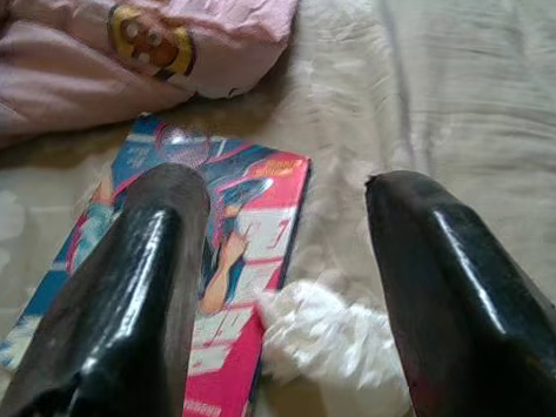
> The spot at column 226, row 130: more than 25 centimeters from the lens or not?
yes
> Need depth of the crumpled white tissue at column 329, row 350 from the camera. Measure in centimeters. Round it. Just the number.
26
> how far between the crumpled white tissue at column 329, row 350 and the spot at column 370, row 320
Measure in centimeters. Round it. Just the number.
3
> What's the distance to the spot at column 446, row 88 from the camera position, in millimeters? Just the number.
465
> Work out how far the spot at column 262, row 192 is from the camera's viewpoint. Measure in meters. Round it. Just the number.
0.37
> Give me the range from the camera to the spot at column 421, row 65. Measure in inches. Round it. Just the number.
19
